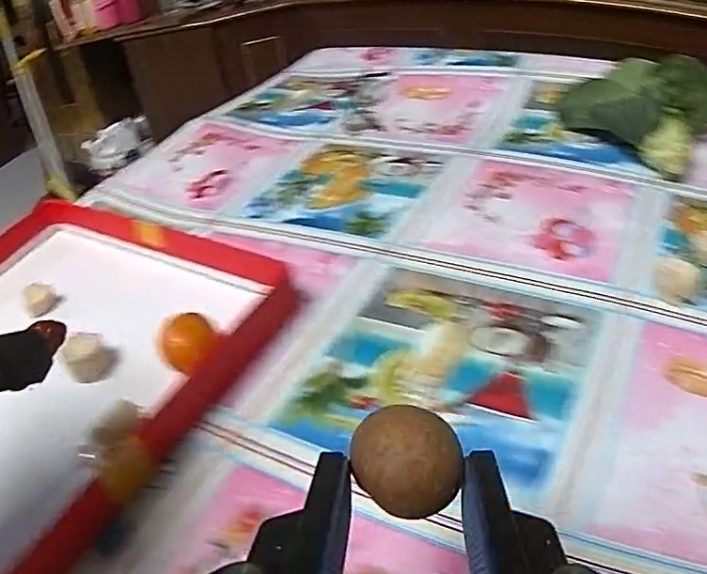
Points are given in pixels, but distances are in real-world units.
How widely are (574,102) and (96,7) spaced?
1704 mm

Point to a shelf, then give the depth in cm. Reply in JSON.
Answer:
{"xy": [196, 54], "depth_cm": 142.2}

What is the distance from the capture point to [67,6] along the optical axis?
1622mm

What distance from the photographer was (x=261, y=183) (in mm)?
434

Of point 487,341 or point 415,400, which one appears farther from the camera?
point 487,341

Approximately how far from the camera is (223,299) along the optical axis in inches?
12.46

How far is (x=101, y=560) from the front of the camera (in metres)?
0.199

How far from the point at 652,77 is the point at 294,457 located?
0.356 metres

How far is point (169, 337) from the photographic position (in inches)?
10.36

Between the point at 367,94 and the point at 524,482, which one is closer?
the point at 524,482

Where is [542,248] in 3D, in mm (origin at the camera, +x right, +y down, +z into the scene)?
(106, -23, 315)

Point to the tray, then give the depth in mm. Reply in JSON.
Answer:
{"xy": [183, 261], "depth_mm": 343}

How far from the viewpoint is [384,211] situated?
37.1 cm

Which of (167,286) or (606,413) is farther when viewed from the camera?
(167,286)

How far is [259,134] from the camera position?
515mm

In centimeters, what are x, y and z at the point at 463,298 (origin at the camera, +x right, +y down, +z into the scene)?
(5.5, 0.6, 29.1)

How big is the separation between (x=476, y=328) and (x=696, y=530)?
0.139 meters

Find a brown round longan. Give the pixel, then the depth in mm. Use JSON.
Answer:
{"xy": [406, 473], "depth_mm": 108}

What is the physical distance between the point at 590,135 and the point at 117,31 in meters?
1.568

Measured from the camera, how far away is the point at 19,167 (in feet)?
9.600
